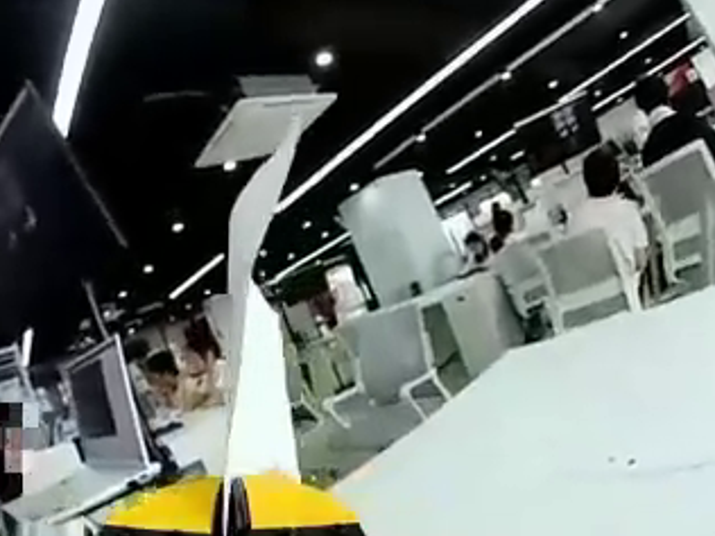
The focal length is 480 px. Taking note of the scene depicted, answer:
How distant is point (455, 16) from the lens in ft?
12.540

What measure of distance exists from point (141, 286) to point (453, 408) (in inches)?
222.82

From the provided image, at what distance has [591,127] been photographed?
277.2 centimetres

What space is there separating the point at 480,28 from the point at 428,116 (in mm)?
1844

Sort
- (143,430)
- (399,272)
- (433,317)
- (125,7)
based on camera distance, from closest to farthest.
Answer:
(143,430) → (125,7) → (433,317) → (399,272)

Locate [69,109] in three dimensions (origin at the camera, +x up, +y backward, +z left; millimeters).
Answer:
(878, -2115, 1505)

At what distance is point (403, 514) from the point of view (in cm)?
57.8

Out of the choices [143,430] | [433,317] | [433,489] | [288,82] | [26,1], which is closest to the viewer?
[433,489]

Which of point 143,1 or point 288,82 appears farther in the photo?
point 288,82

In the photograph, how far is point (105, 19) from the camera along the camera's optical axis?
2166mm

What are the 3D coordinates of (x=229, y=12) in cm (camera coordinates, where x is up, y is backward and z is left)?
(164.5, -265.5, 73.0)

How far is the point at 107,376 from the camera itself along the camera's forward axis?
2.576 ft

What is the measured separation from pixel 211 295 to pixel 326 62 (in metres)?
3.607

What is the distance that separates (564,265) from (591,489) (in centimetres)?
195.5

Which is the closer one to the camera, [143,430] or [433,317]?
[143,430]

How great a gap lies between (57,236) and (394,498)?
72.3 cm

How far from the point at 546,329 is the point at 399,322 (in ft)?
5.642

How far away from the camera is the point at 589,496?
1.399 ft

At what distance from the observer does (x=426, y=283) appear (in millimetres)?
6988

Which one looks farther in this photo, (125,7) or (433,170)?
(433,170)

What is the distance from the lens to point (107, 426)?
2.651 feet

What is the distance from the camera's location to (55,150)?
0.662 meters

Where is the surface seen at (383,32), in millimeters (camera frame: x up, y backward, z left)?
(1948, -3668, -312)
